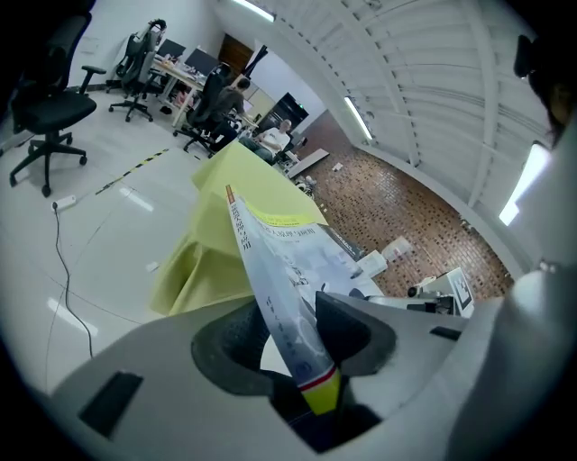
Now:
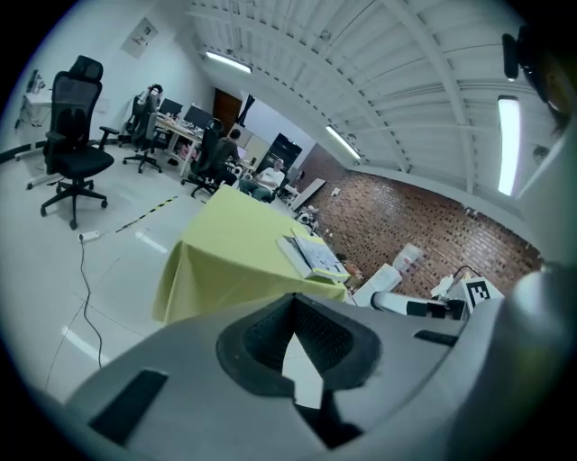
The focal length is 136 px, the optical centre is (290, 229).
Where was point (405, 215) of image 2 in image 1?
[403, 208]
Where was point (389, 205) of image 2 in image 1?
[390, 194]
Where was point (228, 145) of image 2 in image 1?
[233, 95]
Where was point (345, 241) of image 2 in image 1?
[339, 220]
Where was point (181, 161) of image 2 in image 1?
[176, 110]
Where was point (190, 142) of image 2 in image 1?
[188, 89]
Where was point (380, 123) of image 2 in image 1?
[403, 110]
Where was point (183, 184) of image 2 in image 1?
[175, 135]
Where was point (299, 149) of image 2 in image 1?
[305, 114]
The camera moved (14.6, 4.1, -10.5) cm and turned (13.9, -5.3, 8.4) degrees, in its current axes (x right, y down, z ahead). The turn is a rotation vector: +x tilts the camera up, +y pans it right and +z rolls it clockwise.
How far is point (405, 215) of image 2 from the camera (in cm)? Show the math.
Match in image 1: (403, 208)
Lens distortion: too large to triangulate
Depth ≈ 222.0 cm
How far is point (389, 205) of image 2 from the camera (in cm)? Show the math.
Match in image 1: (390, 194)
Lens distortion: too large to triangulate
Depth ≈ 259.3 cm
